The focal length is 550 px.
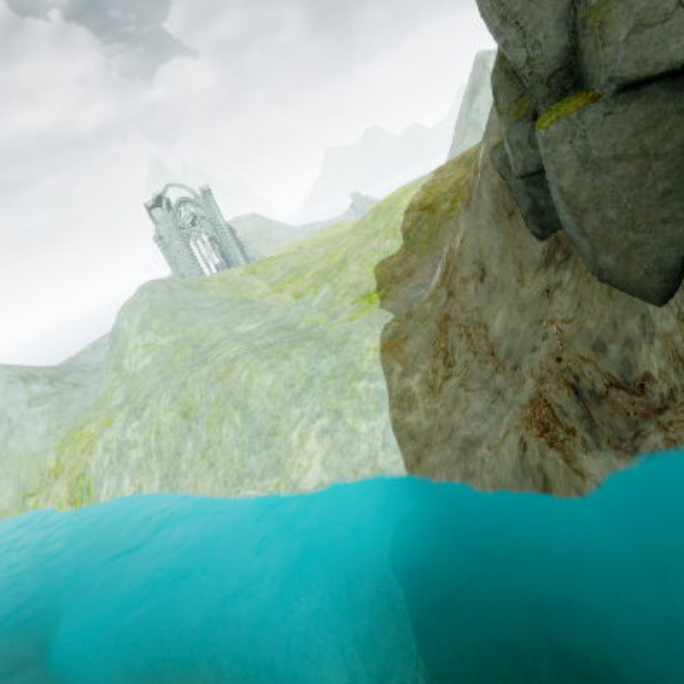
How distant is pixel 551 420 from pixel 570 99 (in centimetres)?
767

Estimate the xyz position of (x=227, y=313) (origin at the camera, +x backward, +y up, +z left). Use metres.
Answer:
(-32.93, 1.57, 6.63)

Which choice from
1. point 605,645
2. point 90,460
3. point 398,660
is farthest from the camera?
point 90,460

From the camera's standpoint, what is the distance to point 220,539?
826 inches

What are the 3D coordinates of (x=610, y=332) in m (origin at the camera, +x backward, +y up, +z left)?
(-14.21, 0.23, -7.09)

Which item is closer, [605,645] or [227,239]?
[605,645]

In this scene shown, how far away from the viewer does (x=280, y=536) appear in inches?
748

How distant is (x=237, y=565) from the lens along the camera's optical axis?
19.6 metres

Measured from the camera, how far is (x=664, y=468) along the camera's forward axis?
12.9 m

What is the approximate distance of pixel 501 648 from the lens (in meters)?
14.3

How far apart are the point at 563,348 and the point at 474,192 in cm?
657

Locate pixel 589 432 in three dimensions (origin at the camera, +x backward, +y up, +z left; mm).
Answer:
(-13663, -2337, -6354)

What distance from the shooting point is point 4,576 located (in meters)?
29.5

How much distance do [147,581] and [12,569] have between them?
12034 millimetres

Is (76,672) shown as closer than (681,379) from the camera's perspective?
No

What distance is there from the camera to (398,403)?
1917cm

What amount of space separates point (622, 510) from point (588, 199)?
7499mm

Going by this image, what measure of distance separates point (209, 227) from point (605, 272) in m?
58.0

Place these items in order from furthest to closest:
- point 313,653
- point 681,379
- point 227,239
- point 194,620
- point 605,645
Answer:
point 227,239, point 194,620, point 313,653, point 681,379, point 605,645

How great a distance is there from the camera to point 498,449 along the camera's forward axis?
1457 centimetres

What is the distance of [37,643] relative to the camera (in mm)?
26306

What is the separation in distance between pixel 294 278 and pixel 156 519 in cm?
1694

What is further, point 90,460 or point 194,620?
point 90,460
